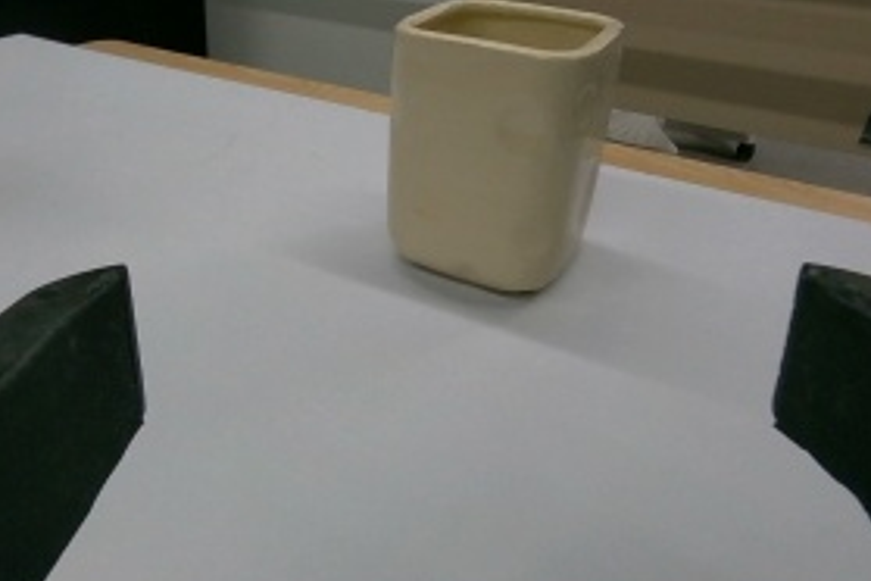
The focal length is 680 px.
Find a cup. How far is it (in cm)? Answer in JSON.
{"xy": [507, 67], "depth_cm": 24.4}
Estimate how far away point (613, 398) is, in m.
0.243
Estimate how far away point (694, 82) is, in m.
1.348
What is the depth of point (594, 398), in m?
0.242
